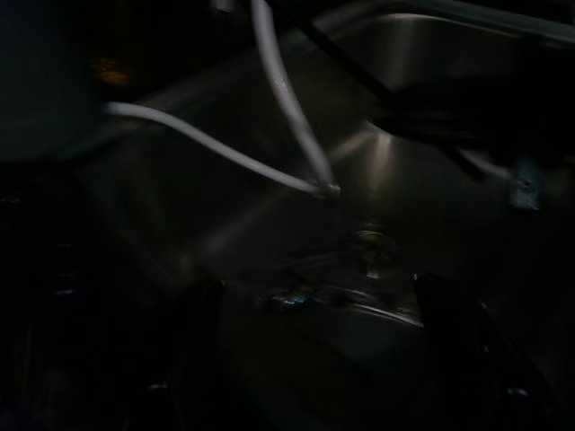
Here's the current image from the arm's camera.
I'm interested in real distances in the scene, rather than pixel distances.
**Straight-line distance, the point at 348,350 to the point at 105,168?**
About 308 mm, straight-line.

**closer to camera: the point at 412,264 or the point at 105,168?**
Pretty sure it's the point at 105,168.

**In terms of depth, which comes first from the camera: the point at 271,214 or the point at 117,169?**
The point at 117,169, I think.

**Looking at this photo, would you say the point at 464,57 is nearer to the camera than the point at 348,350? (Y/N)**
N

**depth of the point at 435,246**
Maybe 484 mm.

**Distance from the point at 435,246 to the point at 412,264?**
43 mm

